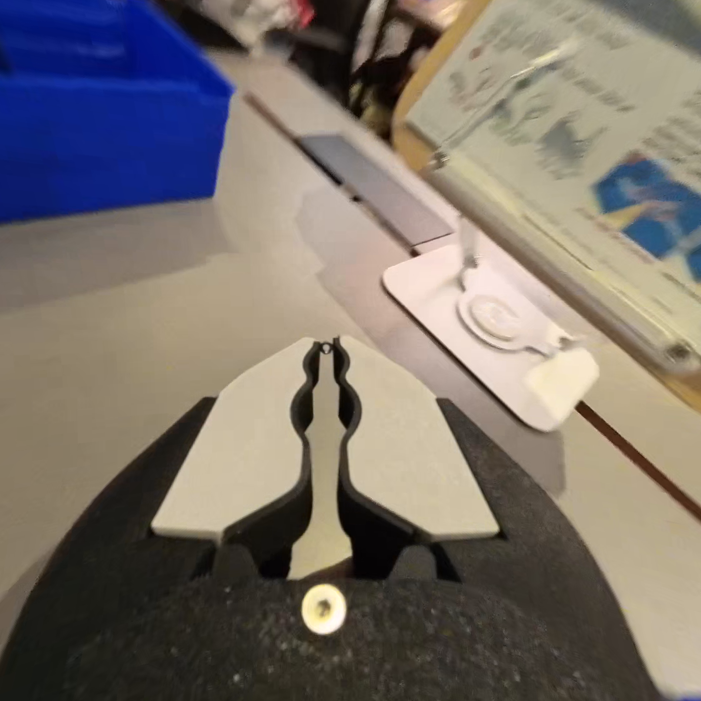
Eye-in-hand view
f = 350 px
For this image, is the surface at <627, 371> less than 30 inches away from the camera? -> yes
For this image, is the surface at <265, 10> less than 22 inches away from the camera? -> no
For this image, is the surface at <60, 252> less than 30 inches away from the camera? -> yes
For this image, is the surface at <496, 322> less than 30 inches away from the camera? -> yes
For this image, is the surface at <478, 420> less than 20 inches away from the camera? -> yes
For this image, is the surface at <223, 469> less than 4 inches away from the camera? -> yes
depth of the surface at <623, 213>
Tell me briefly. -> I'd say 9.1 inches.
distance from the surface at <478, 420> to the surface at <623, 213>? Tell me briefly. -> About 6.8 inches apart.
